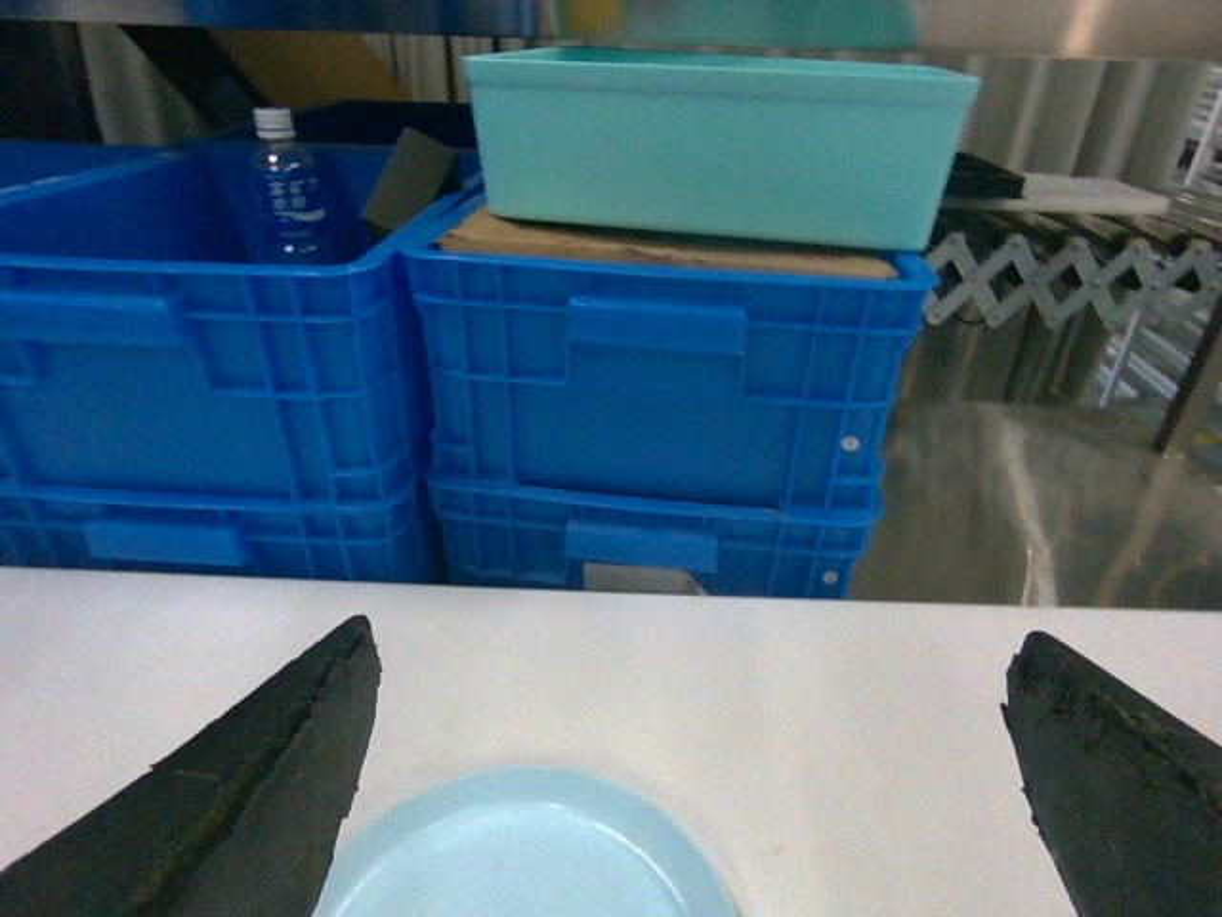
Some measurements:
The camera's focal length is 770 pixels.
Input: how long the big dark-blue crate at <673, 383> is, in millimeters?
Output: 290 millimeters
